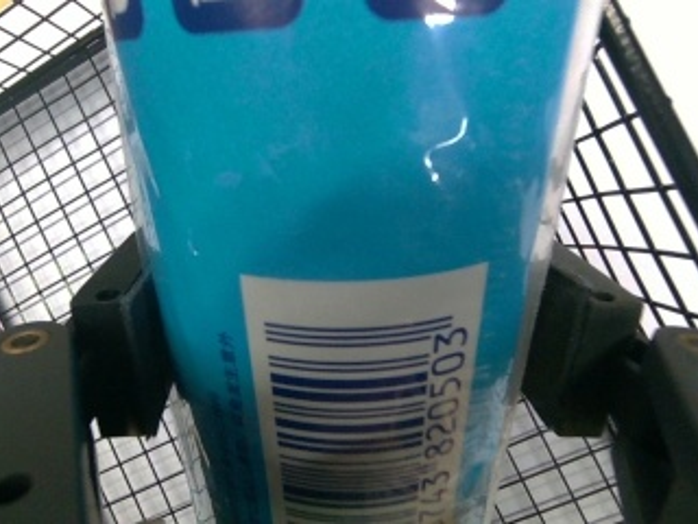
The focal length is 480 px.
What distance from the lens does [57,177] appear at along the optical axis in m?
0.182

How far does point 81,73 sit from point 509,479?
226 millimetres

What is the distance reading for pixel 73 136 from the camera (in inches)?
7.14

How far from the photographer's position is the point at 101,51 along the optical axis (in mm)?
179

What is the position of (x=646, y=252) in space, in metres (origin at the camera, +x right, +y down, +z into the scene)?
(0.092, -0.003, 0.156)

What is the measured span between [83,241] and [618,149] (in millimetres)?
202

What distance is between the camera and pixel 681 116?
0.557 feet

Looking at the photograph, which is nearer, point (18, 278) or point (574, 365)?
point (574, 365)

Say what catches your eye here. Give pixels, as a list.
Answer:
- blue can (332, 219)

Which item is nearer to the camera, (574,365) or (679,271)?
(574,365)

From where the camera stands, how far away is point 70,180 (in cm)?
18.2

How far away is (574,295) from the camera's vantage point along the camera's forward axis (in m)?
0.079

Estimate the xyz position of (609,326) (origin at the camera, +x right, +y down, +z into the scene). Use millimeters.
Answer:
(40, 10, 77)

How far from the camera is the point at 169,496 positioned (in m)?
0.183

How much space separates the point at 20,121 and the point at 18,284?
0.068 metres

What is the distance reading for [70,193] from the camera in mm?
182
